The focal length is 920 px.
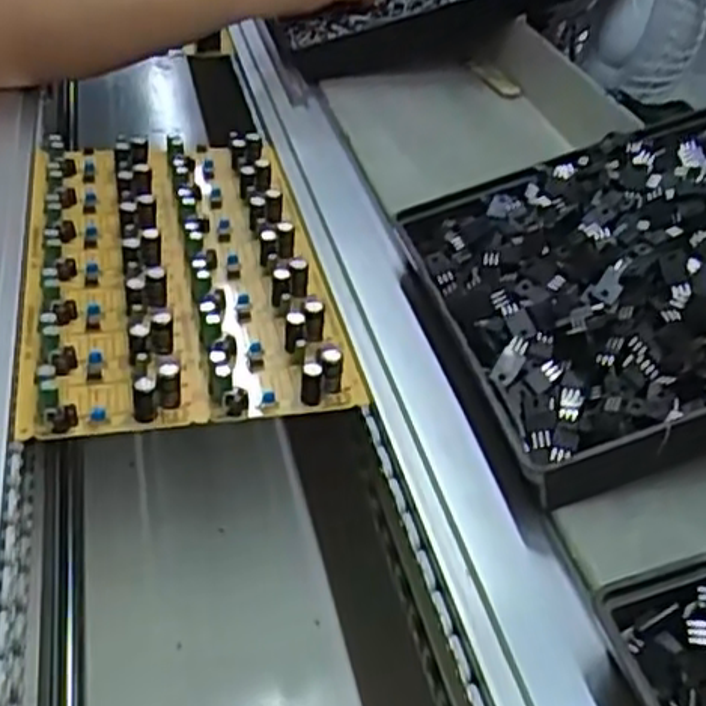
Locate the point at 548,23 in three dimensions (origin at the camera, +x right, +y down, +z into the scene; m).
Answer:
(0.149, -0.251, 0.690)

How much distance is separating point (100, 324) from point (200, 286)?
2.01 inches

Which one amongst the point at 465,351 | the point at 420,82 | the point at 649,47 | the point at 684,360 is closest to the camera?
the point at 684,360

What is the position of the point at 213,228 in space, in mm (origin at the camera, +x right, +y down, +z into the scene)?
(-78, -70, 511)

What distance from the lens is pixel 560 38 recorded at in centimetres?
73.4

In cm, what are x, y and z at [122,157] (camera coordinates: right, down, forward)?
(-13.7, -11.7, 54.8)

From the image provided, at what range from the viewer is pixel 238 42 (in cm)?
69.1

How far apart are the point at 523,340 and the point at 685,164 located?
12.8cm

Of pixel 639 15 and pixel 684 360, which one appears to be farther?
pixel 639 15

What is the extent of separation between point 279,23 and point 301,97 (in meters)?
0.080

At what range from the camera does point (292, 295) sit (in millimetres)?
456

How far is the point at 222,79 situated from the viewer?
839mm

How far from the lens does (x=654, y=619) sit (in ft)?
0.953

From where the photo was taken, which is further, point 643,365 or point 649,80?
point 649,80

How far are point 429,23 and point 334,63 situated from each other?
0.248 feet

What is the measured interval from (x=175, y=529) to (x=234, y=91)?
1.615 ft

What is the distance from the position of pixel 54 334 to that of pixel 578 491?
23.6 centimetres

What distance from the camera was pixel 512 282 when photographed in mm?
406

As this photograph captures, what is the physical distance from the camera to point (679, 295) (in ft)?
1.212

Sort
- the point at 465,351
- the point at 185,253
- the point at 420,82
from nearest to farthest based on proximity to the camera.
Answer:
the point at 465,351 → the point at 185,253 → the point at 420,82

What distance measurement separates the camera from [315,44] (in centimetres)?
65.6

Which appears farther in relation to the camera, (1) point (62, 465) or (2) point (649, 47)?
(2) point (649, 47)

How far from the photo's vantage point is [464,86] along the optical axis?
0.678 metres
